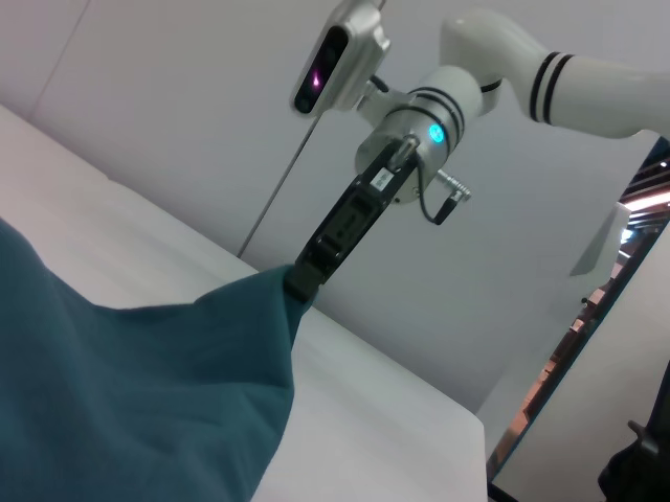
Euclidean the surface at (669, 273)–the surface at (60, 202): 250.0 centimetres
the surface at (104, 109) distance from lens: 91.9 centimetres
depth at the surface at (469, 165): 81.7 centimetres
nearer item, the surface at (546, 394) vs the surface at (348, 276): the surface at (348, 276)
the surface at (669, 273) distance from viewpoint: 253.7 centimetres
estimated depth of the surface at (60, 202): 62.3 centimetres
distance between the surface at (606, 18) and the surface at (469, 165): 23.2 centimetres
the surface at (606, 18) camera range: 77.0 centimetres
